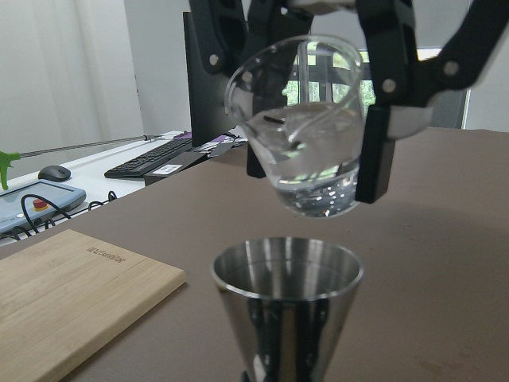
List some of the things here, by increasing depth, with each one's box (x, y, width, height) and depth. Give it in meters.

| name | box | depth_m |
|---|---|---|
| silver metal cup | [212, 238, 151, 144] | 0.106 |
| wooden cutting board | [0, 230, 185, 152] | 0.409 |
| black computer monitor | [183, 12, 52, 134] | 0.993 |
| black box | [143, 151, 65, 35] | 1.094 |
| black computer mouse | [38, 166, 33, 16] | 1.151 |
| black keyboard | [104, 138, 88, 39] | 1.165 |

